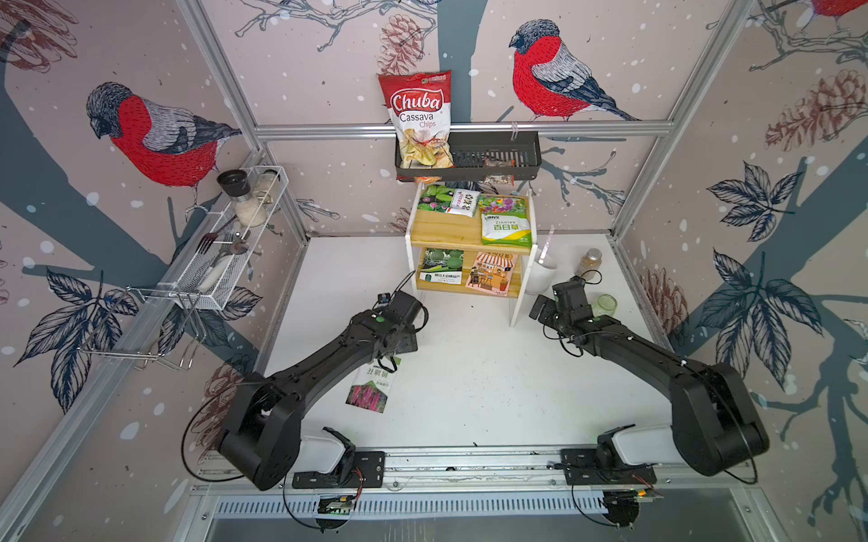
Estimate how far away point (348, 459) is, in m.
0.656
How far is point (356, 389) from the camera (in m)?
0.869
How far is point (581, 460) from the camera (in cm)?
75.4
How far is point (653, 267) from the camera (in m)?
1.070
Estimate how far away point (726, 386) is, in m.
0.444
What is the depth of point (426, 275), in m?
0.903
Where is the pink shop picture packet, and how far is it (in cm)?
(493, 273), 91.0 cm
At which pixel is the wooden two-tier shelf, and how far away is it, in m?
(465, 243), 0.755 m
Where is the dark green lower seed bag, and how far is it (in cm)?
(445, 267), 92.9 cm
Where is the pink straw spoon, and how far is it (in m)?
(543, 253), 1.035 m
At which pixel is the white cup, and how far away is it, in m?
(549, 262), 1.028 m
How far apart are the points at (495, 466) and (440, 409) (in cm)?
18.0
